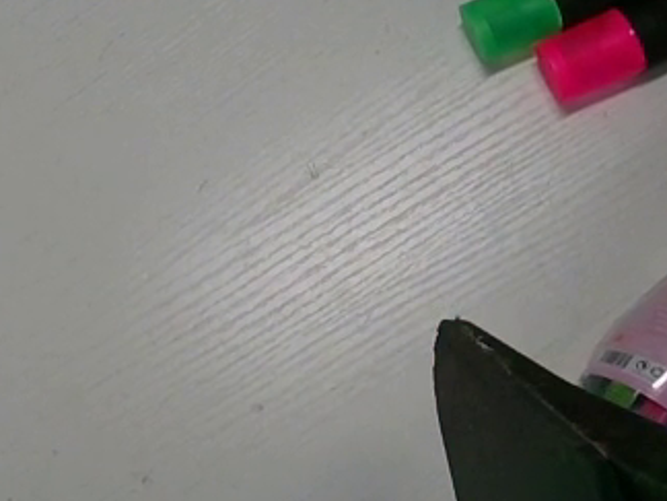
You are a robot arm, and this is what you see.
Input: Check if the surface at (235,161) is closer to camera than the surface at (490,351). (yes/no)
Output: No
Input: The surface at (490,351) and the surface at (262,394): distance? Use a full sentence.
Output: The vector from the surface at (490,351) to the surface at (262,394) has a length of 0.207 m.
Input: What is the Euclidean distance between the surface at (482,120) and the surface at (99,201)? Use a full sentence.
Output: The surface at (99,201) lies at a distance from the surface at (482,120) of about 0.166 m.
Input: Find the depth of the surface at (299,390). Use a full sentence.
Output: The photo places the surface at (299,390) at a depth of 0.320 m.
Input: Guess how far the surface at (482,120) is from the lens. Use a full sentence.
Output: The camera sees the surface at (482,120) at a depth of 0.333 m.
